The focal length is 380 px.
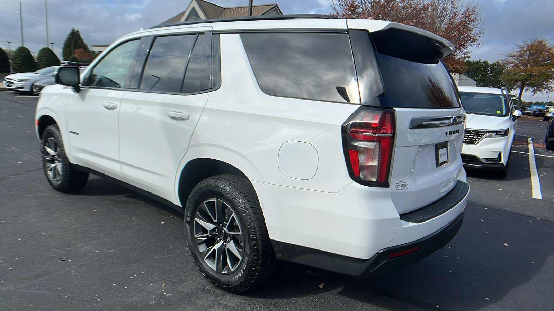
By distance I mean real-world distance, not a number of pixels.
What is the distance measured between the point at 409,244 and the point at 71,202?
12.7 feet

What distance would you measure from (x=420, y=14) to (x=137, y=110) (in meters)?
19.7

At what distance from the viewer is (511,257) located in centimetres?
374

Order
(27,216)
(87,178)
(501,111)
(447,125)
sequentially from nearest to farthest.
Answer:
(447,125) → (27,216) → (87,178) → (501,111)

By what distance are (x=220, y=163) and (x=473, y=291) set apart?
7.42ft

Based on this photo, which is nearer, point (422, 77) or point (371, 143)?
point (371, 143)

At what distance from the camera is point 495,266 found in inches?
138

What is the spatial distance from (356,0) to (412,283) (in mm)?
18302

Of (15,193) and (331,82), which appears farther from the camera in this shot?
(15,193)

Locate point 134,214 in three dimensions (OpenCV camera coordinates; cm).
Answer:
(-158, 66, 418)

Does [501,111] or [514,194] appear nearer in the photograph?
[514,194]

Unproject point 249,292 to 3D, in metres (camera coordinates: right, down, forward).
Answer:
(-0.20, 1.00, 2.75)

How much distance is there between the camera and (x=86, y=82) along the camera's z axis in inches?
159

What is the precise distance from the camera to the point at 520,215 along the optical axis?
17.0 feet

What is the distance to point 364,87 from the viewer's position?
2166 mm

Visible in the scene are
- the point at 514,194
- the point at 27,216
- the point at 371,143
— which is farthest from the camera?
the point at 514,194

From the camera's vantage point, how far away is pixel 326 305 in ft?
8.76

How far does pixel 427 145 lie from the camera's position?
245cm

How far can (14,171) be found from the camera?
5570 millimetres

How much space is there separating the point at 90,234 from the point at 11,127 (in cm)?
753

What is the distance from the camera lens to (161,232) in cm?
375

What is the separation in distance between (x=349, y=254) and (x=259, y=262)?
2.01ft

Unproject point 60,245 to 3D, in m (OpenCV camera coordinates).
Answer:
(-1.92, 0.80, 3.34)
